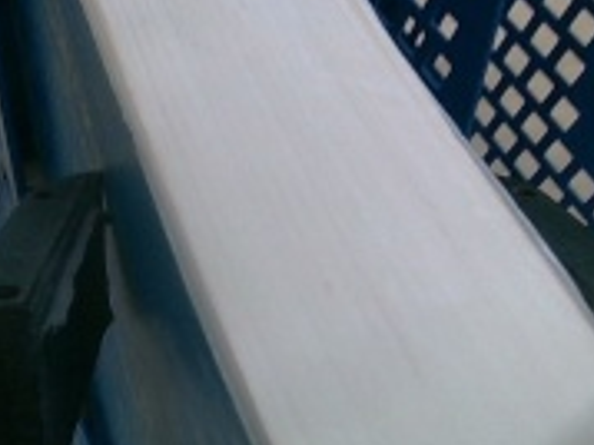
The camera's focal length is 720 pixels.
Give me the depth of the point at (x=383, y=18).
11.7 inches
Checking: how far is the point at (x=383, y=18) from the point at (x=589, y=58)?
3.7 inches
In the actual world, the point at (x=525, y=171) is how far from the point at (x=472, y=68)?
5.0 inches
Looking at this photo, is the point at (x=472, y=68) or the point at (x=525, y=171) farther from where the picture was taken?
the point at (x=525, y=171)
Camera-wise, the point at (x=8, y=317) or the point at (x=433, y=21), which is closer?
the point at (x=8, y=317)
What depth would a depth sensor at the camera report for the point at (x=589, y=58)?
12.7 inches
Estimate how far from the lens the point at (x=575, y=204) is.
13.8 inches
